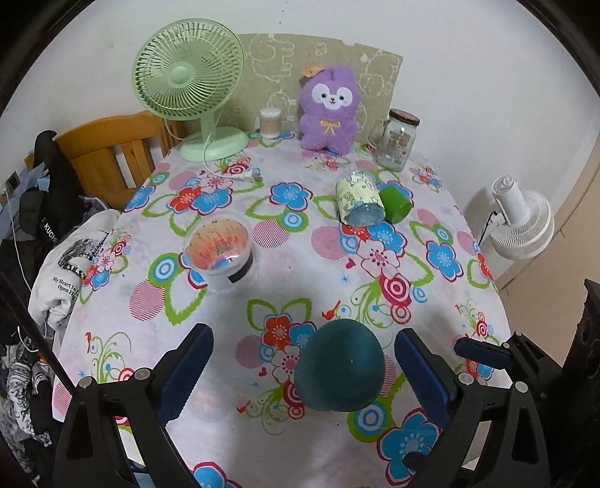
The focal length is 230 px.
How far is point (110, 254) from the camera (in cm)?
27.6
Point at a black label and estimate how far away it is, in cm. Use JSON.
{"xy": [241, 271], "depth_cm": 23.4}
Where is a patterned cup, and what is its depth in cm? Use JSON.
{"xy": [360, 199], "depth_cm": 31.2}
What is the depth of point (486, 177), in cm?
59.5
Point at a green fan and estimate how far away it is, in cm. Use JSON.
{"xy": [191, 86], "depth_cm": 27.6}
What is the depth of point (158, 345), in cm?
21.7
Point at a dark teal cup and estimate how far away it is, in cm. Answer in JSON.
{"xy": [339, 370], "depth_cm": 12.7}
